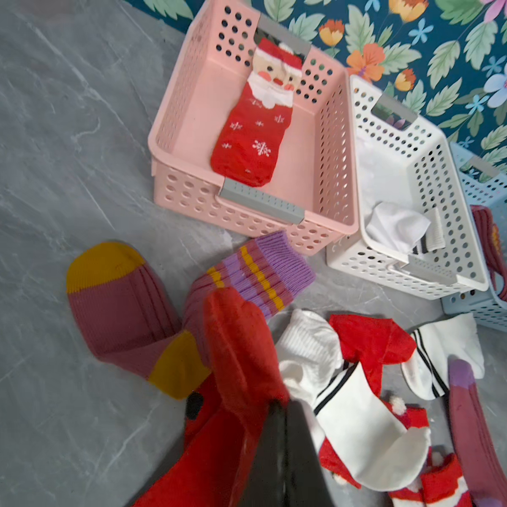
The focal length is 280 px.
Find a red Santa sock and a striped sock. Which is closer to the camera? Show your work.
Red Santa sock: at (246, 148), depth ~ 36.8 cm
Striped sock: at (125, 315), depth ~ 23.8 cm
Compare the depths: 23.8 < 36.8
Closer to the camera: striped sock
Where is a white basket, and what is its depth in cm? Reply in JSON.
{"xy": [415, 178], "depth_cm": 53.5}
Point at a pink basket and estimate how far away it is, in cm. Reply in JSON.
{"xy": [311, 183], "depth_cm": 41.5}
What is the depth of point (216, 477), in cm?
20.8
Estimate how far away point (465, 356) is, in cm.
41.6
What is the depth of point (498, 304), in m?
0.37
